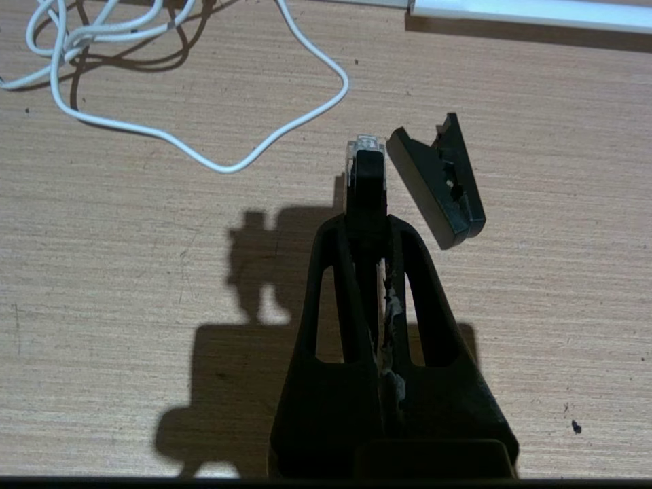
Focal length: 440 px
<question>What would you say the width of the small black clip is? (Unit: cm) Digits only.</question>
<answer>2.8</answer>
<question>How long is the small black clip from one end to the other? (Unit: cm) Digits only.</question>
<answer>4.5</answer>
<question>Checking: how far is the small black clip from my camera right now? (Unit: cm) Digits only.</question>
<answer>18.2</answer>
